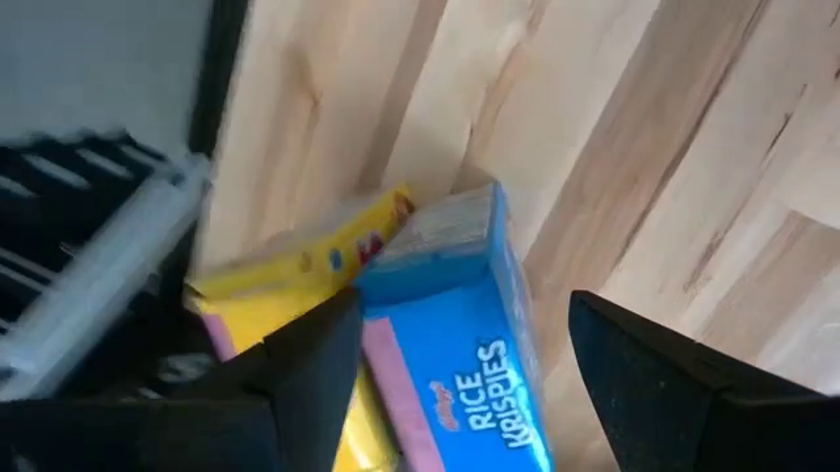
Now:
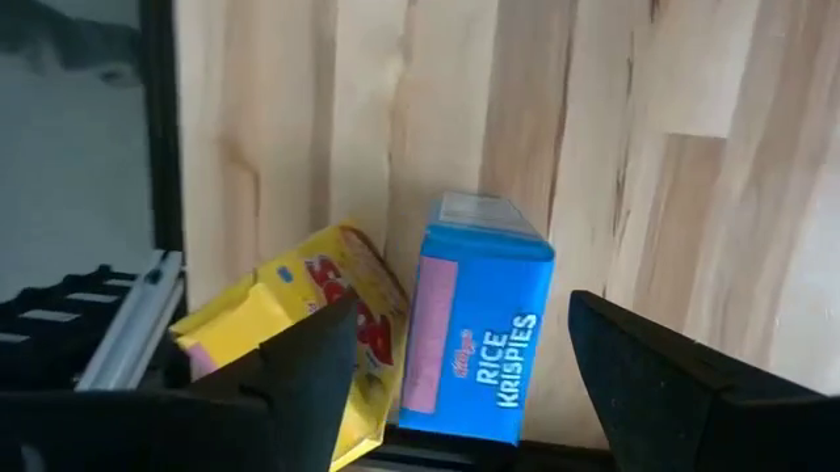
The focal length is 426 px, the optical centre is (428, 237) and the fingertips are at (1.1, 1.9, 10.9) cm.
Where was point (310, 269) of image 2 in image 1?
[361, 252]
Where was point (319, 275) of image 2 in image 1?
[366, 257]
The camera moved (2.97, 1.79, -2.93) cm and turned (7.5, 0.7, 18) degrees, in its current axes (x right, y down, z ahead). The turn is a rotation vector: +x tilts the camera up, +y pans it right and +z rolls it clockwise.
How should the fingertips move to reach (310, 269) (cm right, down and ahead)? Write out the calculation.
Match in image 1: (361, 252)
Lens distortion: small
With the camera's turn undone = (361, 252) rotated by (-7.5, -0.7, -18) degrees = (371, 329)
Parallax in x = 371 - 310 = 61 px
Pixels from centre = 371 - 428 = -57 px
Depth = (focal length * move right - pixels from centre * move ahead) / parallax = (426 * 2.97 - (-57) * (-2.93)) / 61 = (1265.22 - 167.01) / 61 = 1098.21 / 61 = 18.0 cm
Right of the camera = (x - centre x) * depth / focal length = (310 - 428) * 18.0 / 426 = -5.0 cm
Down from the camera = (y - centre y) * depth / focal length = (269 - 237) * 18.0 / 426 = 1.4 cm
Offset = (right, down, depth) - fingertips = (-5.0, 1.4, 18.0) - (1.1, 1.9, 10.9) = (-6.1, -0.5, 7.1) cm
Between the fingers? no
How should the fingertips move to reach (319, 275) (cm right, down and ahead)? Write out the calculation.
Match in image 1: (366, 257)
Lens distortion: small
With the camera's turn undone = (366, 257) rotated by (-7.5, -0.7, -18) degrees = (378, 332)
Parallax in x = 378 - 319 = 59 px
Pixels from centre = 378 - 428 = -50 px
Depth = (focal length * move right - pixels from centre * move ahead) / parallax = (426 * 2.97 - (-50) * (-2.93)) / 59 = (1265.22 - 146.5) / 59 = 1118.72 / 59 = 19.0 cm
Right of the camera = (x - centre x) * depth / focal length = (319 - 428) * 19.0 / 426 = -4.9 cm
Down from the camera = (y - centre y) * depth / focal length = (275 - 237) * 19.0 / 426 = 1.7 cm
Offset = (right, down, depth) - fingertips = (-4.9, 1.7, 19.0) - (1.1, 1.9, 10.9) = (-6.0, -0.2, 8.1) cm
Between the fingers? no
